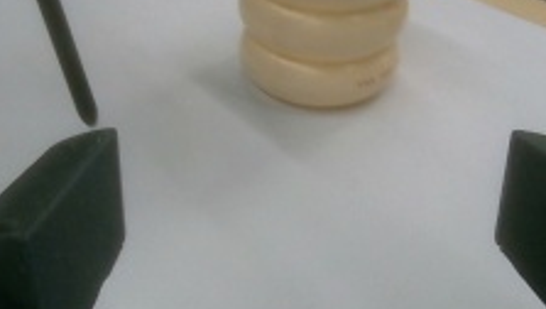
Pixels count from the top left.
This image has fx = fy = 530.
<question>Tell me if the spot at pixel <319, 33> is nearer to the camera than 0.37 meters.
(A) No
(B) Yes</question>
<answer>(B)</answer>
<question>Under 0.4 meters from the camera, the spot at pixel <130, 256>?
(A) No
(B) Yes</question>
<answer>(B)</answer>
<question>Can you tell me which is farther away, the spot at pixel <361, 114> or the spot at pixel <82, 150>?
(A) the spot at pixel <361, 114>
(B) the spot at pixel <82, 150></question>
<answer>(A)</answer>
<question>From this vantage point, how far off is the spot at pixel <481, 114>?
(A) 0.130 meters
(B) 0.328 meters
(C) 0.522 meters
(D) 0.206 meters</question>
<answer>(B)</answer>
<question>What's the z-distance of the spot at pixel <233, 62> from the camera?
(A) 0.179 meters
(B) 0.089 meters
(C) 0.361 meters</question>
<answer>(C)</answer>
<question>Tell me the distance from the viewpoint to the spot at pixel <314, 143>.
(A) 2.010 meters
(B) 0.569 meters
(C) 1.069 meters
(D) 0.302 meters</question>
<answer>(D)</answer>
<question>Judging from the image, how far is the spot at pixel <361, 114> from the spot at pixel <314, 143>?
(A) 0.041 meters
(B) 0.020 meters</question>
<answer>(A)</answer>
